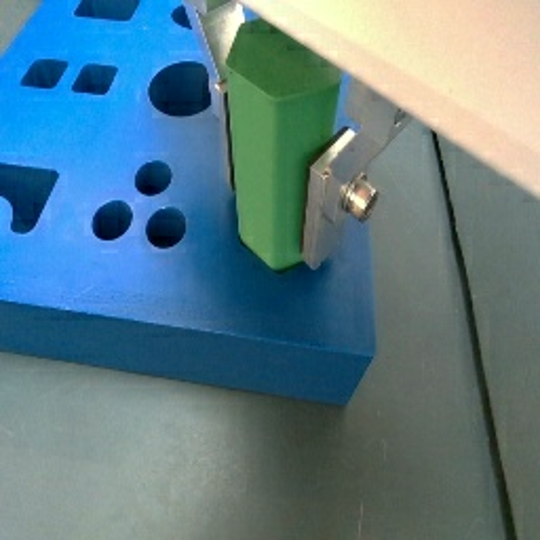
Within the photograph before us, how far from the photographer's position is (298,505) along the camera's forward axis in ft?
0.524

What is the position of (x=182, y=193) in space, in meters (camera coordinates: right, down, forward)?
(-0.042, -0.030, 0.171)

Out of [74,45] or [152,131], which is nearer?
[152,131]

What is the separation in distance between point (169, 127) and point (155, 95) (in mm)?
39

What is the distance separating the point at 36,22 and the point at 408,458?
32.1cm

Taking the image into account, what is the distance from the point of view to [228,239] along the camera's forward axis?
153 millimetres

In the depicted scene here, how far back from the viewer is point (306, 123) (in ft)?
0.352

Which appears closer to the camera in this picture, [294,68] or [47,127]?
[294,68]

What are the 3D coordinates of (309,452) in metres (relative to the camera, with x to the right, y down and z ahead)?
(0.023, 0.071, 0.170)

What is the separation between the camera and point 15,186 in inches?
7.44

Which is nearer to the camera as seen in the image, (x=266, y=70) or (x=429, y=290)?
(x=266, y=70)

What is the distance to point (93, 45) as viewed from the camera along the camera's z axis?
0.226 meters

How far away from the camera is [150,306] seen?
0.143m

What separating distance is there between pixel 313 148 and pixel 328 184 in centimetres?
1.1

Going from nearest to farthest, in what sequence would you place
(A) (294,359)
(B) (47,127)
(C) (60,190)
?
(A) (294,359) → (C) (60,190) → (B) (47,127)

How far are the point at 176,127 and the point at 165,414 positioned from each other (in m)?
0.123

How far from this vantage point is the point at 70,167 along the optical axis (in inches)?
6.94

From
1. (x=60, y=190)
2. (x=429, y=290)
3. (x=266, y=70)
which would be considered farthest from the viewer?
(x=429, y=290)

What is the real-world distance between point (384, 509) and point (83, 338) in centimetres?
15.9

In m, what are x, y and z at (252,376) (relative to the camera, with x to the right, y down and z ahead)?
(-0.006, 0.040, 0.163)

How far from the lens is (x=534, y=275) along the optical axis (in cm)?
18.5

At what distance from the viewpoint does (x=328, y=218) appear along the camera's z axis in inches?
4.84

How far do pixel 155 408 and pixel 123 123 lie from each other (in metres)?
0.125
